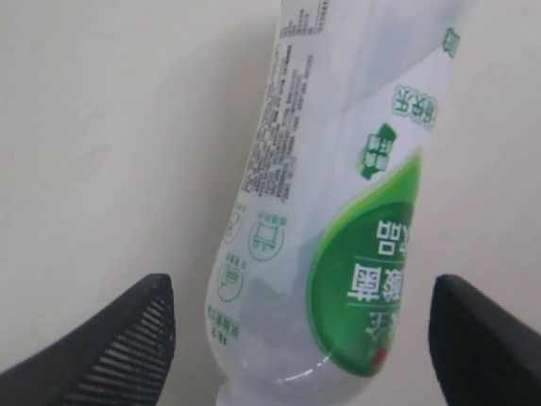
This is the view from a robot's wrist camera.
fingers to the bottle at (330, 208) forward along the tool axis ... 1.7 centimetres
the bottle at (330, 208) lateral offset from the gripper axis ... right 0.7 centimetres
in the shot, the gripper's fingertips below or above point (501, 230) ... below
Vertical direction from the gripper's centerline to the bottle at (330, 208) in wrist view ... up
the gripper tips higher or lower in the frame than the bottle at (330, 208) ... lower
